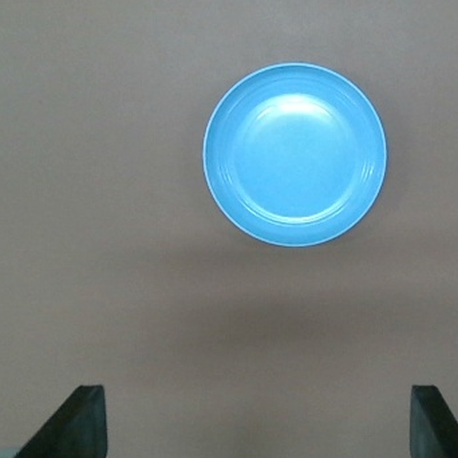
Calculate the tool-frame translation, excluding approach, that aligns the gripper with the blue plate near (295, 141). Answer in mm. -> right: 13 mm, up: 92 mm
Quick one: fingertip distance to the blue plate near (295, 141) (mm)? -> 427 mm
